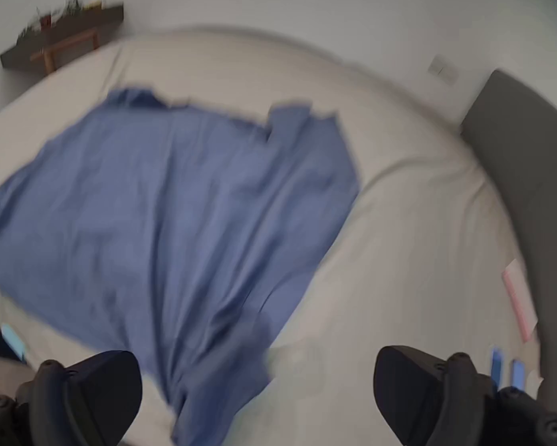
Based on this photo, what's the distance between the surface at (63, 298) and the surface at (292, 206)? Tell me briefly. It's about 32.3 cm.
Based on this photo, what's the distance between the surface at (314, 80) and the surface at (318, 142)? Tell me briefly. It's about 41.4 cm.
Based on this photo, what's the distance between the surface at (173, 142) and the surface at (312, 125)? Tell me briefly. It's about 28.6 cm.
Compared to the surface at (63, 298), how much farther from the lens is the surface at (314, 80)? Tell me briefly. Depth difference is 51.3 cm.
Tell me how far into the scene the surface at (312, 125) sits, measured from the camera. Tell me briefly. Around 46.5 cm.
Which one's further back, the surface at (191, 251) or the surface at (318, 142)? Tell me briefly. The surface at (318, 142) is further away.
